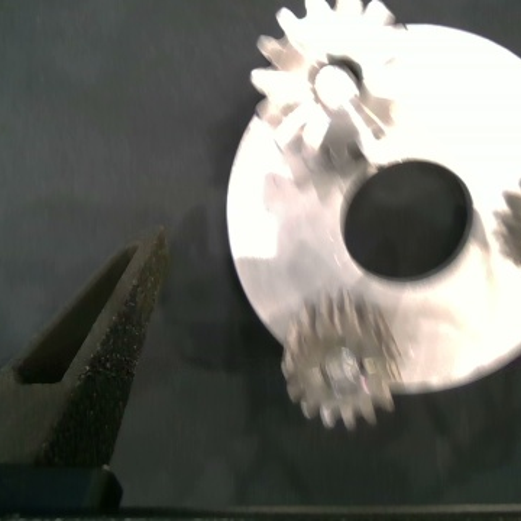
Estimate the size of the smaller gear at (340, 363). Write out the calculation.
True size ≈ 4.7 cm
Edges: (340, 293), (340, 417)
Size in the image = 417 − 293 = 124 px
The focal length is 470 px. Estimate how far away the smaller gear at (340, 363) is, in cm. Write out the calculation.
Depth = focal length × true size ÷ size in the image = 470 × 4.7 ÷ 124 = 17.8 cm
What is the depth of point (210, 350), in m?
0.20
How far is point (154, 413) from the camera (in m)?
0.21
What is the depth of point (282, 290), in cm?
18.5
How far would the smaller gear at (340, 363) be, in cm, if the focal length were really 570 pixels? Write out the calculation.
Depth = focal length × true size ÷ size in the image = 570 × 4.7 ÷ 124 = 21.6 cm
